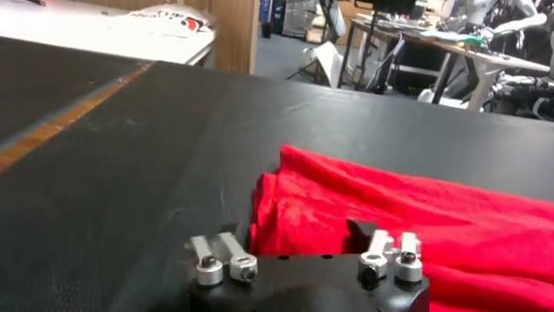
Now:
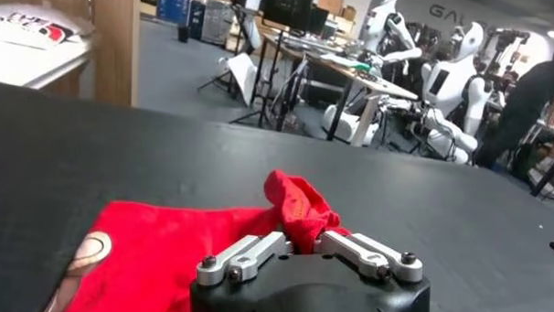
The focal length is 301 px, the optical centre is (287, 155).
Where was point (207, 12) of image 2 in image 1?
[288, 6]
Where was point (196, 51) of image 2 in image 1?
[278, 45]
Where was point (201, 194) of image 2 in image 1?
[375, 153]
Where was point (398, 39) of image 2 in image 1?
[512, 7]
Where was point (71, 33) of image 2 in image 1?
[202, 24]
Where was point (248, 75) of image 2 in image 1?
[333, 64]
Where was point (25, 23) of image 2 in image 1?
[170, 18]
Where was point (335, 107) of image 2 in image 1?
[430, 91]
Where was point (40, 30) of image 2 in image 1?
[181, 22]
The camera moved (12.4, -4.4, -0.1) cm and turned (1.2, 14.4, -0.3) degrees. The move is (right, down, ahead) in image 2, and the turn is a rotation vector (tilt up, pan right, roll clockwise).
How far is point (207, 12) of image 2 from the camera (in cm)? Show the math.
Match in image 1: (288, 6)
Lens distortion: small
With the camera's turn undone = (288, 6) rotated by (-1.2, -14.4, 0.3) degrees = (212, 9)
Parallax in x = 212 - 207 = 5 px, too small to triangulate
Estimated depth ≈ 563.0 cm
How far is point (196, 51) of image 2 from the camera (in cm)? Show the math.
Match in image 1: (278, 45)
Lens distortion: small
With the camera's turn undone = (278, 45) rotated by (-1.2, -14.4, 0.3) degrees = (201, 48)
Parallax in x = 201 - 196 = 5 px, too small to triangulate
Estimated depth ≈ 488.7 cm
